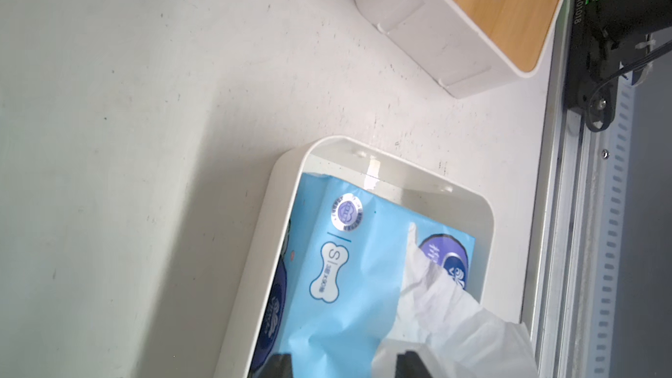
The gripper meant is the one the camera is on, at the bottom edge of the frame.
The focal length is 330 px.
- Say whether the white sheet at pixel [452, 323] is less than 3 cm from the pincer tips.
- No.
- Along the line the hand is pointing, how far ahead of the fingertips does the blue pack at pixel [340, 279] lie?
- 4.5 cm.
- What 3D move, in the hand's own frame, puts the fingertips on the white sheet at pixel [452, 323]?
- Right: 5.0 cm, down: 3.9 cm, forward: 4.8 cm.
